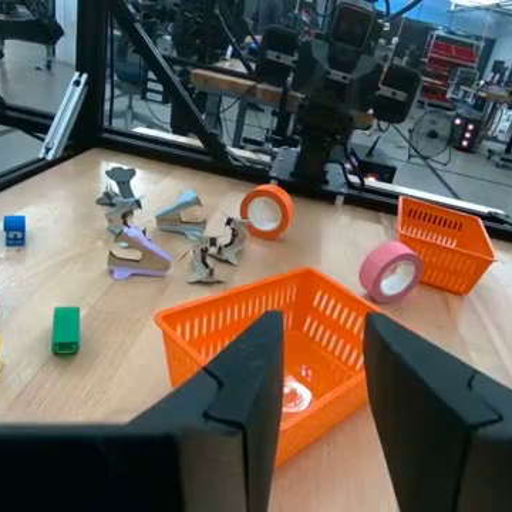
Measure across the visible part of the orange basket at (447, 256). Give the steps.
Physical size ≈ 10.9 cm
Edge pixels: (397, 235), (492, 262)
Apparent size = √((492 − 397)² + (262 − 235)²) = 99 px
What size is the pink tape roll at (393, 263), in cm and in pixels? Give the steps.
Physical size ≈ 5.9 cm
Edge pixels: (369, 293), (411, 251)
Apparent size = √((411 − 369)² + (293 − 251)²) = 59 px
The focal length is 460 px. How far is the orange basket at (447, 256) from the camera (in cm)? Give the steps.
Distance = focal length × physical size ÷ apparent size = 460 × 10.9 ÷ 99 = 50.6 cm
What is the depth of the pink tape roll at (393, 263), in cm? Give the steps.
Distance = focal length × physical size ÷ apparent size = 460 × 5.9 ÷ 59 = 46.0 cm
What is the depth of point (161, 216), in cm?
52.2
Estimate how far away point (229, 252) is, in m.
0.50
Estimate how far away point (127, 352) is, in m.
0.33
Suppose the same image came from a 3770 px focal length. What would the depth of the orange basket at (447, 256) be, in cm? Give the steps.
Distance = focal length × physical size ÷ apparent size = 3770 × 10.9 ÷ 99 = 415.1 cm
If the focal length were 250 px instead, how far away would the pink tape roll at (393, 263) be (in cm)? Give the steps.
Distance = focal length × physical size ÷ apparent size = 250 × 5.9 ÷ 59 = 25.0 cm
